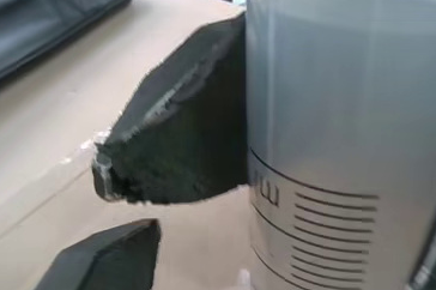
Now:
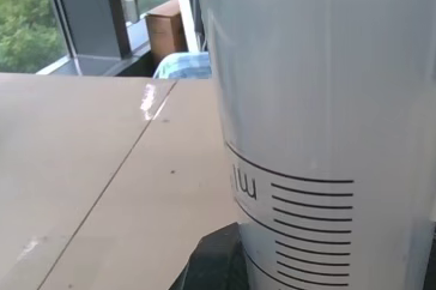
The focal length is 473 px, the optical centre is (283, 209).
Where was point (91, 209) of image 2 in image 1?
hidden
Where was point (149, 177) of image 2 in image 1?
hidden
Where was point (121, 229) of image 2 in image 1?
hidden
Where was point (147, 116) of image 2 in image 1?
hidden
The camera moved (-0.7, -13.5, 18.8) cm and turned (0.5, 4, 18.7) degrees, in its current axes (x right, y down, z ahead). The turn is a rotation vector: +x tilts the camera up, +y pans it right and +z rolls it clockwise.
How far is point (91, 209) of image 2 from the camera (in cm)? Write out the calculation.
Match in image 1: hidden, so can't triangulate
Estimated depth ≈ 29.1 cm
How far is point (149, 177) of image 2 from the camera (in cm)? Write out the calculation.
Match in image 1: hidden, so can't triangulate
Estimated depth ≈ 32.1 cm
